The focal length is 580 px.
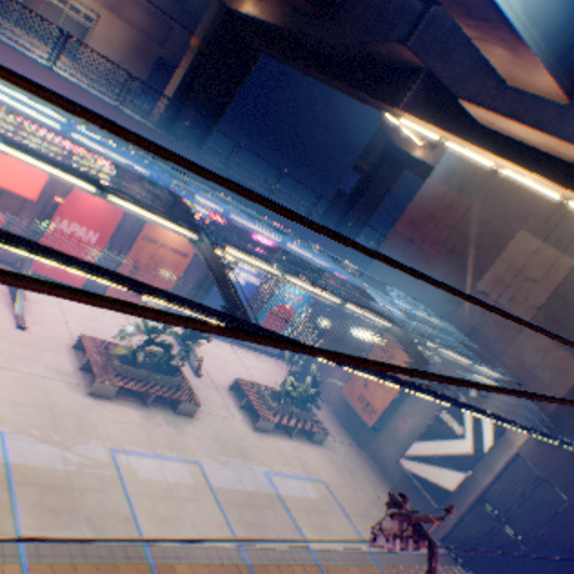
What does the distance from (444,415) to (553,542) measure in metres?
13.1

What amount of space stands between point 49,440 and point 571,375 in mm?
18047

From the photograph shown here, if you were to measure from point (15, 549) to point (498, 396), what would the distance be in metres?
18.3

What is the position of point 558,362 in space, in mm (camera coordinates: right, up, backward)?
(10366, -2960, -22022)

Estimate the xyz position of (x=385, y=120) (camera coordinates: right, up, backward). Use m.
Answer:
(6.48, 10.71, -38.72)

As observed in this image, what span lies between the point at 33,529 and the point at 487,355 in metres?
18.5

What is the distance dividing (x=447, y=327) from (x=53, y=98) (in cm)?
2360

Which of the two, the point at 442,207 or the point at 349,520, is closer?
the point at 349,520

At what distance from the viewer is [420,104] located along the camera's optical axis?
63.0 feet

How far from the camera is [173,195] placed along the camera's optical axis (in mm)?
14020

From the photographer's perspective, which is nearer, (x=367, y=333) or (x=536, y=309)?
(x=536, y=309)

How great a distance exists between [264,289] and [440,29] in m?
14.2

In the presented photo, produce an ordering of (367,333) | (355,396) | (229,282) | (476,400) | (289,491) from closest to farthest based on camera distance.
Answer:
(229,282), (289,491), (476,400), (355,396), (367,333)

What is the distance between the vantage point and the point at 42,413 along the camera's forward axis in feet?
51.3

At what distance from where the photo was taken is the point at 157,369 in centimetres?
1979

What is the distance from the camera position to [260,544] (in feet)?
52.9

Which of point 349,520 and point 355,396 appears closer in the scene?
point 349,520

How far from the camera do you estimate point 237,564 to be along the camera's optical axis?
585 inches

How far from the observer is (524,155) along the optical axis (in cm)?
1582

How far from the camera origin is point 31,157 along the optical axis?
405 inches

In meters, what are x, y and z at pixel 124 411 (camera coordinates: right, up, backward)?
(-5.08, -3.96, -17.99)

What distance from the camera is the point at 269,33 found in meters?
27.3

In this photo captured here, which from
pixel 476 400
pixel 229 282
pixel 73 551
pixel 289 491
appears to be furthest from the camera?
pixel 476 400
